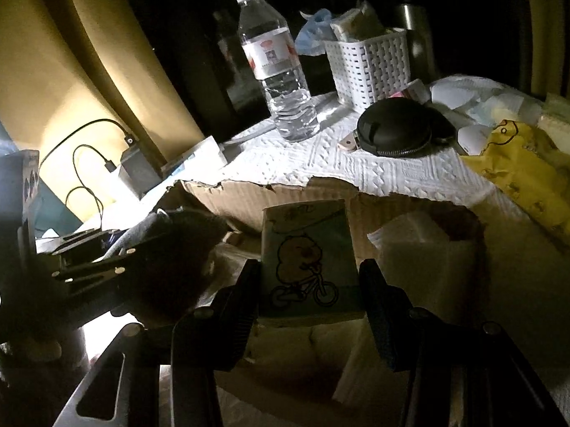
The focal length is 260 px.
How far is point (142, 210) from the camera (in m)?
0.31
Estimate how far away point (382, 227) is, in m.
0.16
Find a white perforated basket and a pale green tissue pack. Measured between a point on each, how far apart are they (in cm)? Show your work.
White perforated basket: pixel (372, 63), depth ~ 29.6 cm
Pale green tissue pack: pixel (308, 258), depth ~ 11.2 cm
Difference in the image plane ~ 21.8 cm
Depth difference = 29.6 - 11.2 = 18.4 cm
Straight-line distance = sqrt(difference in the image plane**2 + depth difference**2) = sqrt(21.8**2 + 18.4**2) = 28.5 cm
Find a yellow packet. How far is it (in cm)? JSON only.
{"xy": [530, 175], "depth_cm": 14.9}
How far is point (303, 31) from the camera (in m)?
0.35
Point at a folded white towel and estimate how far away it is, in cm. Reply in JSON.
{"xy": [426, 254], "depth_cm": 12.7}
